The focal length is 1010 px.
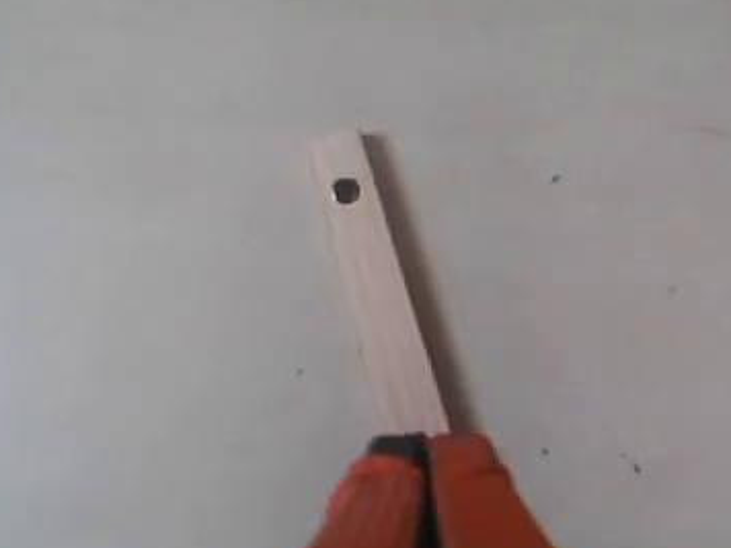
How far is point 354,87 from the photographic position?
0.301 m

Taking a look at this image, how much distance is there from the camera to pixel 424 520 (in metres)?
0.097

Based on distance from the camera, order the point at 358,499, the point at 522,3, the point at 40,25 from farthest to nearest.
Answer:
the point at 40,25
the point at 522,3
the point at 358,499

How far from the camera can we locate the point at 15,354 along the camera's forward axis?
307 mm

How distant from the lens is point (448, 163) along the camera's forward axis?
289 mm

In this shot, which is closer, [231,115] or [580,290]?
[580,290]

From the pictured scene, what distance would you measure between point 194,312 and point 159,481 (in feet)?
0.156

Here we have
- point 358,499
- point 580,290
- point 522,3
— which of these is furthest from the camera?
point 522,3

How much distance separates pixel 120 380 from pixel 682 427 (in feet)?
0.516

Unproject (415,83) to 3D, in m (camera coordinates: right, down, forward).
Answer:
(0.015, -0.056, 0.297)

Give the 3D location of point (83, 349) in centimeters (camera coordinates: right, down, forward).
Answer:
(-8.2, 2.2, 30.3)

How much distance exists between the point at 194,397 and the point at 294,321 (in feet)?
0.116

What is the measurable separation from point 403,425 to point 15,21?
18.2cm

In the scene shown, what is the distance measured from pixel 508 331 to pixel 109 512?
0.399ft

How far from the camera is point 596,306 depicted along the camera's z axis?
0.886ft

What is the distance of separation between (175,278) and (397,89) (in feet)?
0.281

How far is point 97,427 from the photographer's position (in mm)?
297

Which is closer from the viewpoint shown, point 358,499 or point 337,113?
point 358,499

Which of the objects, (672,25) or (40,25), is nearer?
(672,25)

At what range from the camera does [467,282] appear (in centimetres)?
28.0

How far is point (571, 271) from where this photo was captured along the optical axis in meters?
0.274

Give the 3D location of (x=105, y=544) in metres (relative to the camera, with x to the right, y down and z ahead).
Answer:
(-0.071, 0.074, 0.289)

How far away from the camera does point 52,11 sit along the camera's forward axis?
0.331 metres
